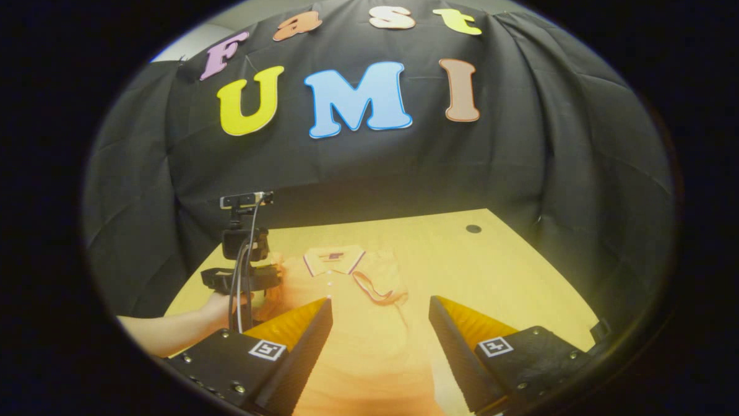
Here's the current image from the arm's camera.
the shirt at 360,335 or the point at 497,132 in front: the shirt at 360,335
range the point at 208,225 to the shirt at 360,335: 0.87 metres
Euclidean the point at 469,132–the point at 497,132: 0.12 metres
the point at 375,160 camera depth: 0.65 metres
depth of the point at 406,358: 0.23 metres
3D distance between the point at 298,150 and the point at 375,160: 0.27 metres
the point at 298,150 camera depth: 0.64 metres
